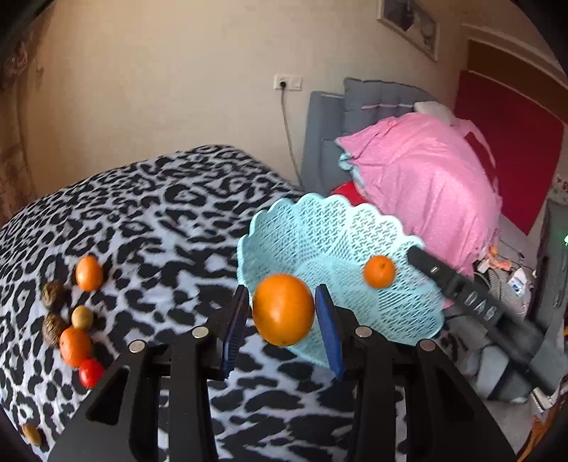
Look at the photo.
Query: Going by depth from the camera, is the surface at column 259, row 363 the nearer one relative to the surface at column 279, row 180? True or false?
Result: true
Query: The surface at column 469, row 237 — depth in millimetres?
Result: 624 mm
Query: Does the surface at column 391, row 310 fall at a range of less than 400 mm from the camera? True or false?
Result: true
Query: How far away from the viewer does the surface at column 267, row 137 sit in millimetres?
Result: 1183 mm
Query: distance from the surface at column 279, row 180 to the surface at column 242, row 124 in millimetres?
Result: 847 mm
Query: How far does the surface at column 242, row 124 lie from the point of view of this shot in millimetres?
Result: 1067 mm
